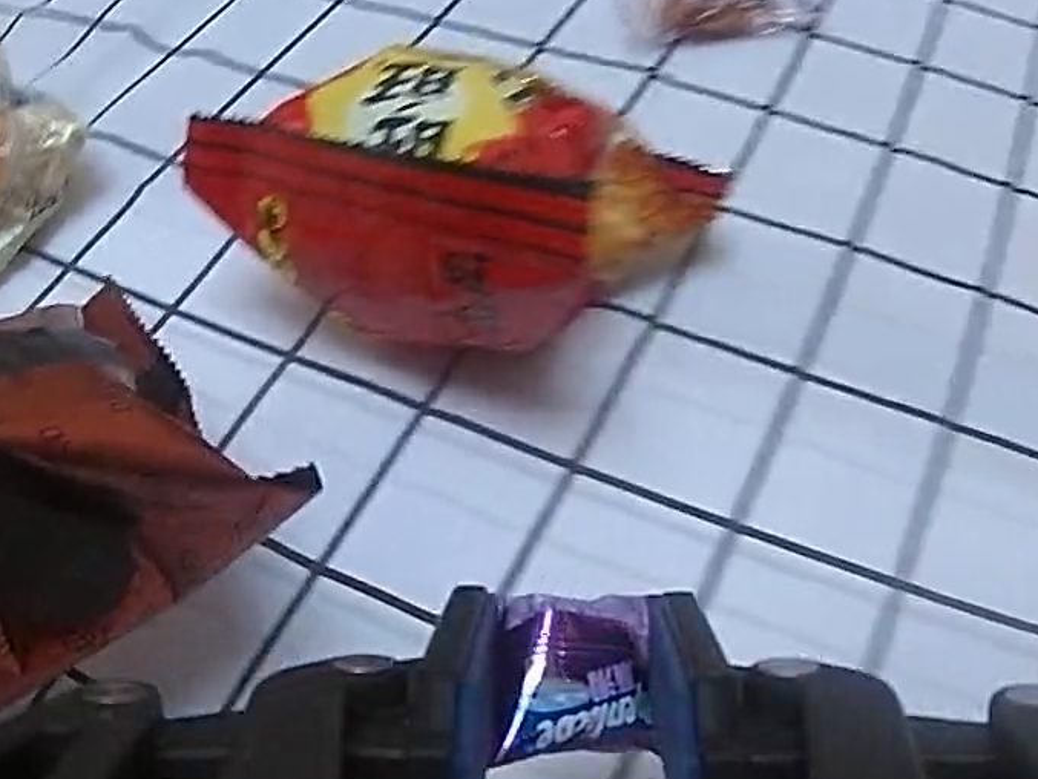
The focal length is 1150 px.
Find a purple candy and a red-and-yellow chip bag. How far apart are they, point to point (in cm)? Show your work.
Purple candy: at (569, 658), depth ≈ 13.0 cm
Red-and-yellow chip bag: at (433, 195), depth ≈ 22.0 cm
Offset in the image plane ≈ 7.1 cm
Depth offset = 22.0 - 13.0 = 9.0 cm
Distance = √(offset in the image plane² + depth offset²) = √(7.1² + 9.0²) = 11.5 cm
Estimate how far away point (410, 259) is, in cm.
23.0
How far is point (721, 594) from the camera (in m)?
0.23
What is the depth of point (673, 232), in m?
0.28
